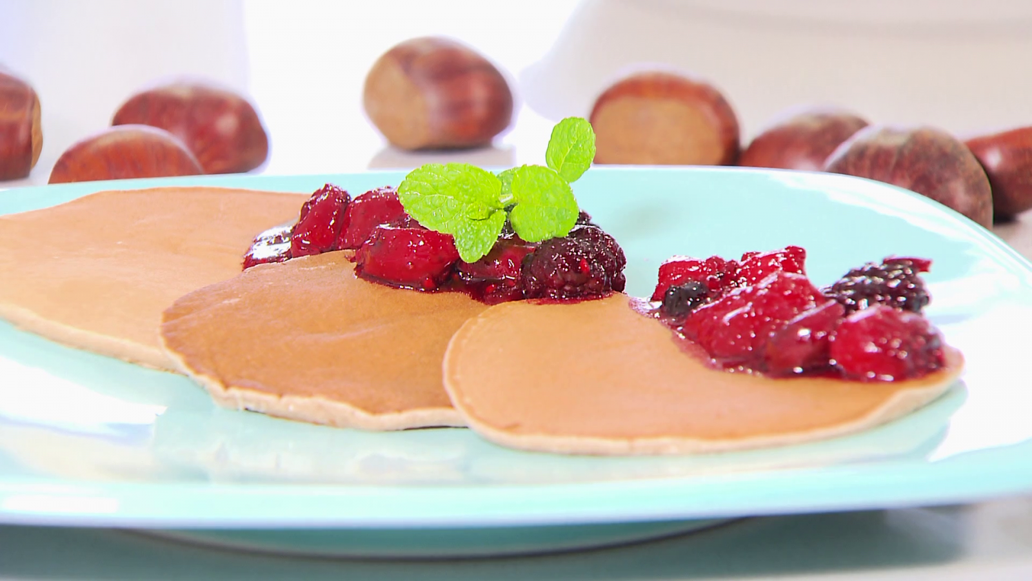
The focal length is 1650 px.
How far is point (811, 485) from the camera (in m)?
0.241
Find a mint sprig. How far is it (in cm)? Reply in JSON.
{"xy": [503, 193], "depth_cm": 32.9}
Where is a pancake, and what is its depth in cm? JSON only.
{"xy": [642, 386], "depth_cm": 27.5}
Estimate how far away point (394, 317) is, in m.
0.310
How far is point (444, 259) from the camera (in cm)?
32.3
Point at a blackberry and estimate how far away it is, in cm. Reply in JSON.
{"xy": [882, 285], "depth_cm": 28.8}
